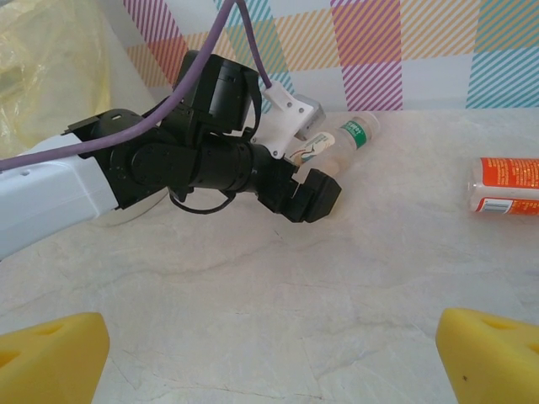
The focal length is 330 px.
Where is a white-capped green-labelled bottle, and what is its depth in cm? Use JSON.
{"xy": [328, 153], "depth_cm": 45.7}
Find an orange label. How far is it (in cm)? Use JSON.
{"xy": [509, 172], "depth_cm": 32.0}
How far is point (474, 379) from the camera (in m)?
0.08
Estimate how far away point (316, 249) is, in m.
0.41
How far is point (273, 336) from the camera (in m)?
0.36
